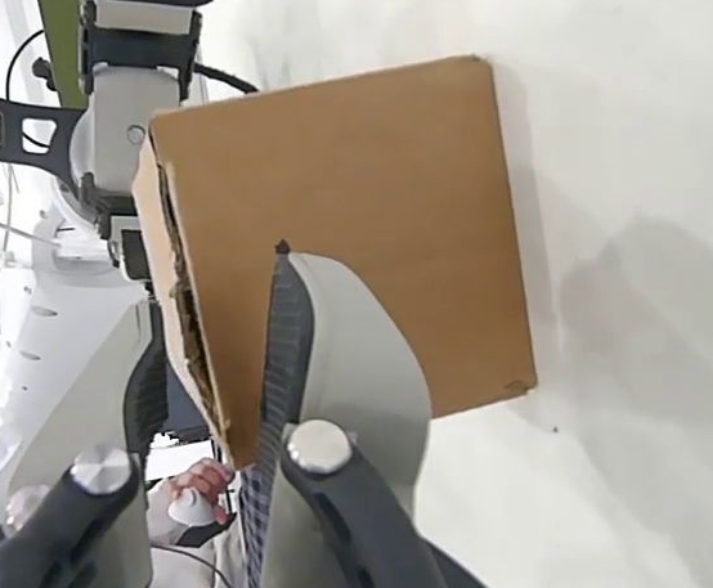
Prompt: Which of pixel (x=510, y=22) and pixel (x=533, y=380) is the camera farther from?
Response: Pixel (x=533, y=380), I'd say.

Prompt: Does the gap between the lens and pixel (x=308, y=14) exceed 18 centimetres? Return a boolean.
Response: true

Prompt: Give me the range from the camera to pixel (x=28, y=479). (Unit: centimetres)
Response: The depth is 8.0 centimetres.

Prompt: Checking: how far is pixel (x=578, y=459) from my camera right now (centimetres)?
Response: Close to 14.6 centimetres.

